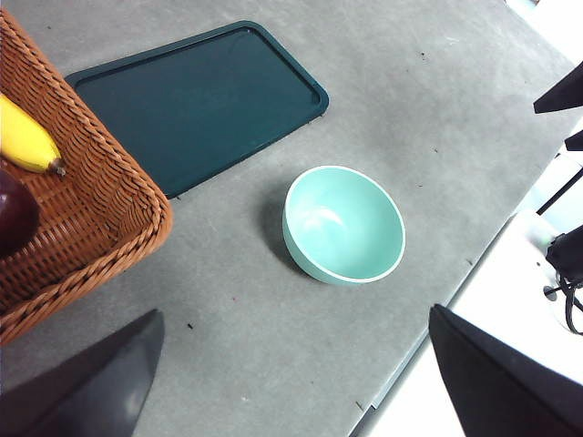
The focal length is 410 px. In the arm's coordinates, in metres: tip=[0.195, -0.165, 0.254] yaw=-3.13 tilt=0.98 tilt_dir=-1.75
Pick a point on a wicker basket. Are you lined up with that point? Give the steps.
Wicker basket: at (106, 216)
Spot straight below the gripper: (213, 428)
Offset right in the picture ≈ -0.109 m
Offset up in the picture ≈ 0.150 m
Picture right, in the arm's axes = (cos(yaw), sin(yaw)) = (cos(-3.13), sin(-3.13)) = (-1.000, -0.012)
Picture up, in the arm's axes = (-sin(yaw), cos(yaw)) = (0.012, -1.000)
Move = offset right × picture right + offset up × picture up = -0.109 × (-1.000, -0.012) + 0.150 × (0.012, -1.000) = (0.111, -0.149) m
New position = tip + move = (0.195, -0.165) + (0.111, -0.149) = (0.306, -0.314) m
Length of the move = √(0.111² + (-0.149)²) = 0.186 m
Lined up (within 0.02 m)? 0.186 ≥ 0.02, so no
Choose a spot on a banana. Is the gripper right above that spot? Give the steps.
Banana: at (27, 145)
Spot straight below the gripper: (213, 428)
Offset right in the picture ≈ -0.169 m
Offset up in the picture ≈ 0.179 m
Picture right, in the arm's axes = (cos(yaw), sin(yaw)) = (cos(-3.13), sin(-3.13)) = (-1.000, -0.012)
Picture up, in the arm's axes = (-sin(yaw), cos(yaw)) = (0.012, -1.000)
Move = offset right × picture right + offset up × picture up = -0.169 × (-1.000, -0.012) + 0.179 × (0.012, -1.000) = (0.171, -0.177) m
New position = tip + move = (0.195, -0.165) + (0.171, -0.177) = (0.366, -0.342) m
Length of the move = √(0.171² + (-0.177)²) = 0.246 m
Lined up (within 0.02 m)? 0.246 ≥ 0.02, so no
